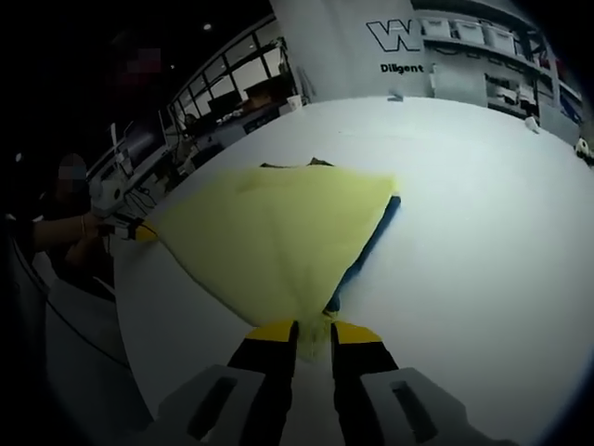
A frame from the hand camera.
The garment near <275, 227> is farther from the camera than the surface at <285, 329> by 12.9 cm.
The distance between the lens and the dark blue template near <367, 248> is 17.8 cm.
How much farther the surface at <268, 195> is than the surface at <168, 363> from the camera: 13.9 cm.
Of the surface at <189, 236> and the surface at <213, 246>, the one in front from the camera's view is the surface at <213, 246>.
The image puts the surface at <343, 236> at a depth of 18.1 cm.
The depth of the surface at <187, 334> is 16.0 cm.
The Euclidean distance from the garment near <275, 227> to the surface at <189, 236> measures 16.2 cm.
